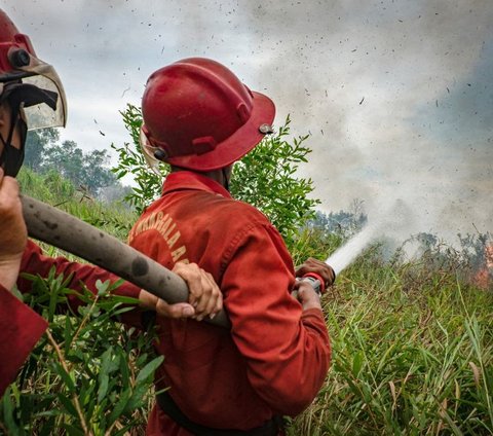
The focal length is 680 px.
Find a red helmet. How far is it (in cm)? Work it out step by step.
Position in the image: (201, 115)
Endpoints: (142, 108), (271, 122)
Apparent size = sqrt((271 - 142)^2 + (122 - 108)^2) = 130 px
Real size ≈ 28.0 cm
Distance = focal length * real size / apparent size = 680 * 28.0 / 130 = 146.5 cm
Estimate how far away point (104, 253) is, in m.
0.946
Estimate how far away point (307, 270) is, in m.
1.583
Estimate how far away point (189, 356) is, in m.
1.268
